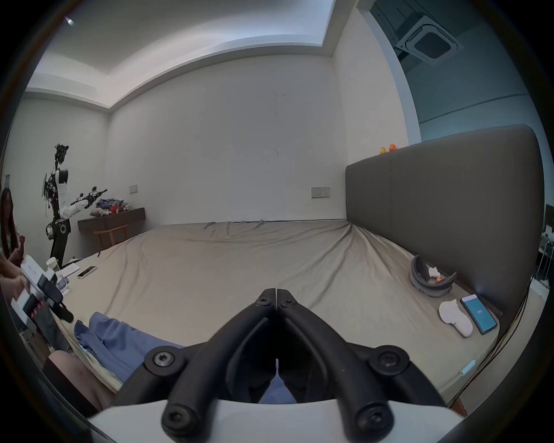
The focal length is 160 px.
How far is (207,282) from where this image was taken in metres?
0.52

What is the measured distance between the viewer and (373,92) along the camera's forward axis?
738mm

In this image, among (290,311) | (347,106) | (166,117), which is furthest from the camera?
(166,117)

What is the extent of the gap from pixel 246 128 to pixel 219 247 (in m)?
1.12

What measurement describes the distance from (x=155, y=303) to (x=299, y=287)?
0.46 m

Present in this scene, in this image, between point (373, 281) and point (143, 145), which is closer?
point (373, 281)

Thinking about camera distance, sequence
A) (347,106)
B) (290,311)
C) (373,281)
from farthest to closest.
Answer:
(347,106) > (373,281) > (290,311)

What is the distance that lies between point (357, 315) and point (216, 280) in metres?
0.47

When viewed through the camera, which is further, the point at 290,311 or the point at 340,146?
the point at 340,146

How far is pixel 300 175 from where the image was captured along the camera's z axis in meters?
1.43

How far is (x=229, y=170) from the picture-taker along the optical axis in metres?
1.44

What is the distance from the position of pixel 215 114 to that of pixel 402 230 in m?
1.78

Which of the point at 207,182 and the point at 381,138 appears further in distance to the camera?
the point at 207,182

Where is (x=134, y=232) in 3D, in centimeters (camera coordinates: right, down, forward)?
(-175.2, 12.5, 150.7)

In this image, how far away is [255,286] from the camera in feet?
1.64

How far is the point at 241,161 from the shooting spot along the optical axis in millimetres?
1423

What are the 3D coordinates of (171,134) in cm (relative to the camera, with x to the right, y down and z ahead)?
(-114.6, -94.3, 137.4)

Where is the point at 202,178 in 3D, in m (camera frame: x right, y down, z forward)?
(-0.733, -0.428, 1.463)

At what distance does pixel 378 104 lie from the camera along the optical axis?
0.73 meters

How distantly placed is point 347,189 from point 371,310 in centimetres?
120.8

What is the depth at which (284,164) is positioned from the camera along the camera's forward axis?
1.41 m

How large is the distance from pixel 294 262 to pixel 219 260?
33.9 centimetres

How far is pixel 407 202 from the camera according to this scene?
0.59m
